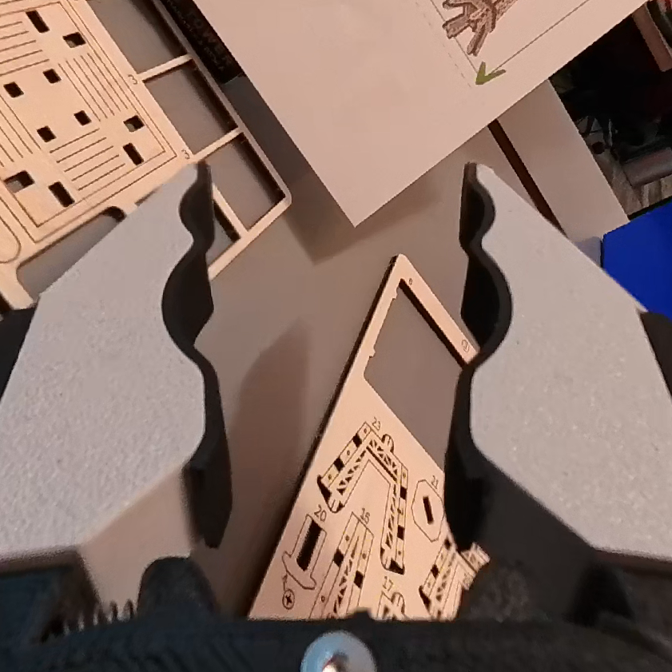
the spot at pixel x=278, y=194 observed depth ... 187 millimeters
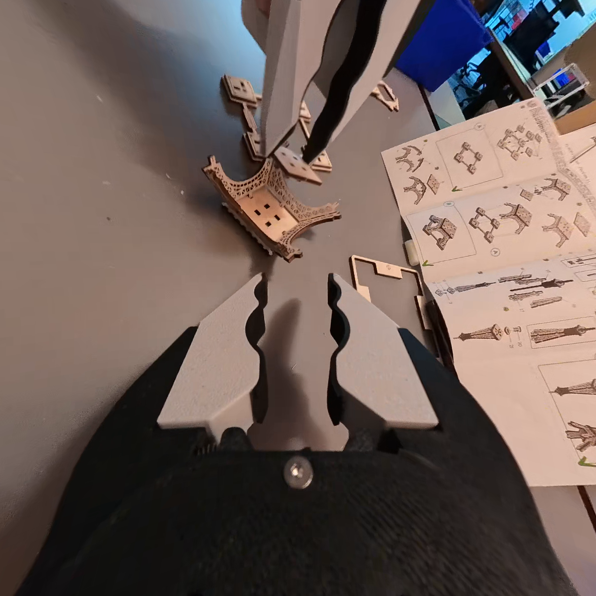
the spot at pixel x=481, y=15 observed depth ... 2471 millimeters
